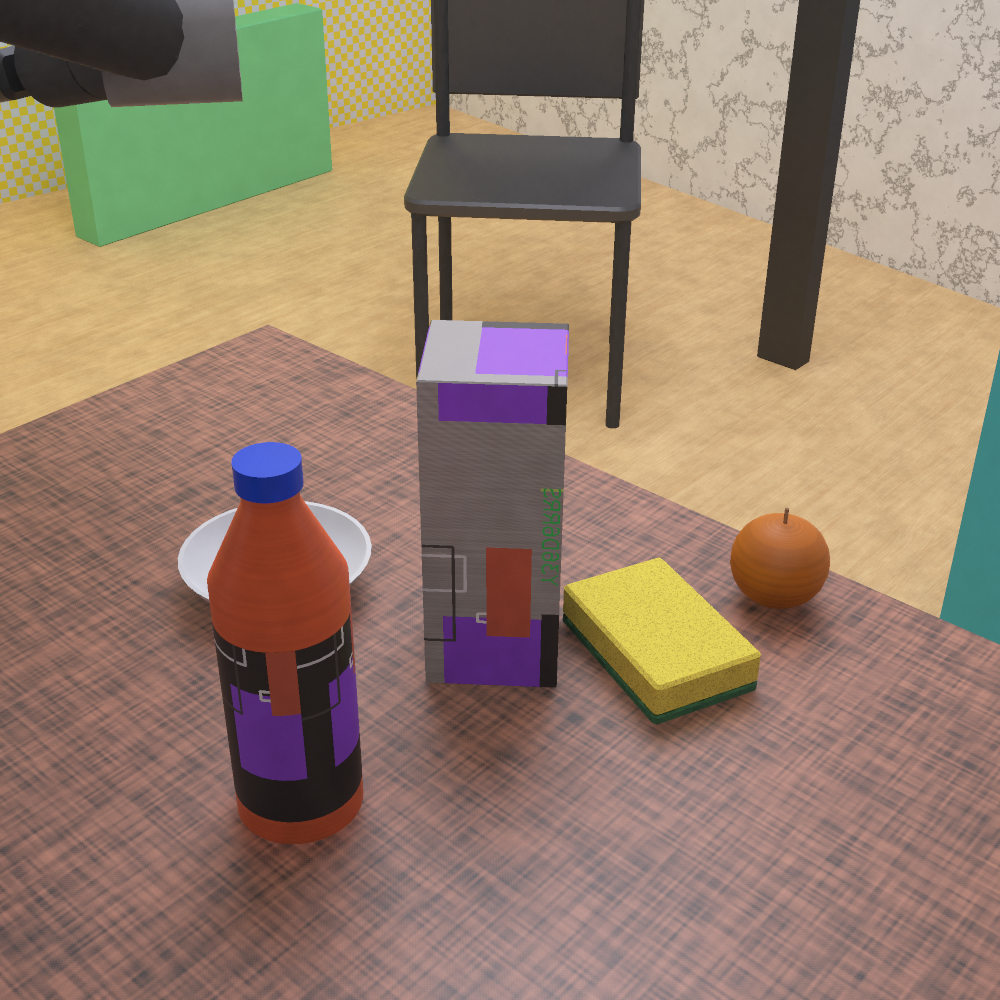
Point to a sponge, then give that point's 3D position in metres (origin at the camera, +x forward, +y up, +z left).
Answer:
[660, 640], at (0.759, -0.079, -0.090)

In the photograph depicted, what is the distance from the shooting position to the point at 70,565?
2.838 ft

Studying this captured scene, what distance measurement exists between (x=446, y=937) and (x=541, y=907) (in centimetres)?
4.7

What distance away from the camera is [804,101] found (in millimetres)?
2653

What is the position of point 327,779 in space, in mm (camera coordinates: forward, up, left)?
(651, -134, 83)

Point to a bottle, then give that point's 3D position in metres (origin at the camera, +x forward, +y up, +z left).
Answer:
(285, 656), at (0.603, -0.070, 0.095)

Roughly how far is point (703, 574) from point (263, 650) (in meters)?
0.350

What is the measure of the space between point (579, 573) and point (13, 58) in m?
0.524

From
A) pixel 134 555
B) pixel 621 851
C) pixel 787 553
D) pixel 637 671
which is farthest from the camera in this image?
pixel 134 555

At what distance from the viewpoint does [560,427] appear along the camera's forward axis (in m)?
0.675

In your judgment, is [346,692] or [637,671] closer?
[346,692]

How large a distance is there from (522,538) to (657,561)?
5.57 inches

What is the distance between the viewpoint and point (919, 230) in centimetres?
330.9

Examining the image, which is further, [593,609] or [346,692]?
[593,609]

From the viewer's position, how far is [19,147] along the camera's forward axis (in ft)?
12.262

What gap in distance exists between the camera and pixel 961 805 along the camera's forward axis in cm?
69.0

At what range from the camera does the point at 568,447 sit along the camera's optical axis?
264.2 cm

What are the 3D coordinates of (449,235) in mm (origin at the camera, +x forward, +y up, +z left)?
(2927, 571, 109)

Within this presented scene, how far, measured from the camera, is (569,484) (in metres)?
0.951
